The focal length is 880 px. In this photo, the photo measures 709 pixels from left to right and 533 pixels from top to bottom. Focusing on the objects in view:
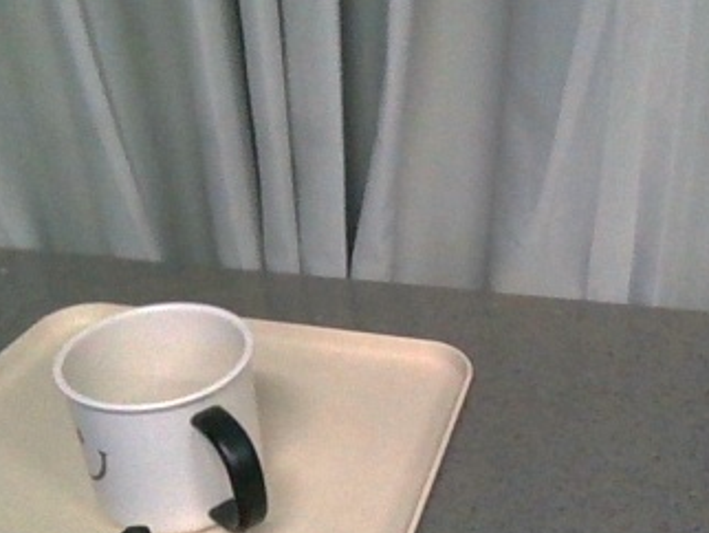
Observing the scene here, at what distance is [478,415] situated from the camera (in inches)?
20.34

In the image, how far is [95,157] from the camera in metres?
0.713

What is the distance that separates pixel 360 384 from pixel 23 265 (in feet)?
1.141

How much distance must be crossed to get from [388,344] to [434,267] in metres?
0.109

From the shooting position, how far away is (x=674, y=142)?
1.848ft

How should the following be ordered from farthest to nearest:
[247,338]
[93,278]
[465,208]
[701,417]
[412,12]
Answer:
[93,278] > [465,208] > [412,12] > [701,417] > [247,338]

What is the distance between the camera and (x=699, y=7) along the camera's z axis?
52.7cm

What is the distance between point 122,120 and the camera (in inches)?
27.50

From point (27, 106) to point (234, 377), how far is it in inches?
16.22

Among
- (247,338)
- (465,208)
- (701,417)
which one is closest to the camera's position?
(247,338)

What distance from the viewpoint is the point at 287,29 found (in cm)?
61.3

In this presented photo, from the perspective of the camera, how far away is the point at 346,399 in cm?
54.2

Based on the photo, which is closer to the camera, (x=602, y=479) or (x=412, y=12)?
(x=602, y=479)

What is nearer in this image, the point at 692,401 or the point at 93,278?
the point at 692,401

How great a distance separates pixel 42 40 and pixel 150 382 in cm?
32.7

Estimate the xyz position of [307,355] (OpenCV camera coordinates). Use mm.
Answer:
(-31, 61, 592)

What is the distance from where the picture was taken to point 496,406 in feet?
1.723

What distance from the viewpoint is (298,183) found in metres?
0.669

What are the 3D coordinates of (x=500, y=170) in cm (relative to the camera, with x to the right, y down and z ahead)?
(10.2, -6.6, 61.1)

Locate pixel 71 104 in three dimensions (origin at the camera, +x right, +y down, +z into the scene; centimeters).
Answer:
(-21.1, -12.0, 70.1)

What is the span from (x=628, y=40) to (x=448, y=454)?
0.881ft

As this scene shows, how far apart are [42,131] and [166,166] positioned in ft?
0.337

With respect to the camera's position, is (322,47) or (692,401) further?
(322,47)
